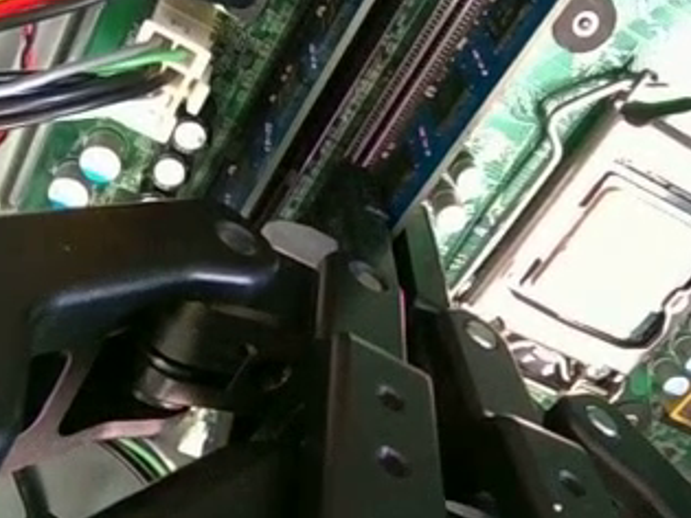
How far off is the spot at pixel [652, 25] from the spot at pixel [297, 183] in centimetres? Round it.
roughly 7 centimetres

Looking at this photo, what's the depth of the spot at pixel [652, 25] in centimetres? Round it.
Roughly 17 centimetres from the viewpoint.

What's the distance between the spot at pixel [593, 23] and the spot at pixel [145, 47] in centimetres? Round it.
My estimate is 8 centimetres.

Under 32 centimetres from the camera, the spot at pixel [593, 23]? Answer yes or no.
yes

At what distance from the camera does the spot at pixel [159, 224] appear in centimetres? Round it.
Maybe 11 centimetres.

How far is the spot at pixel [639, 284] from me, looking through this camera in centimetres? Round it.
Estimated at 19 centimetres.

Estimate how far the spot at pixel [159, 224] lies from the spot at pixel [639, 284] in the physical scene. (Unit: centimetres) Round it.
About 12 centimetres.

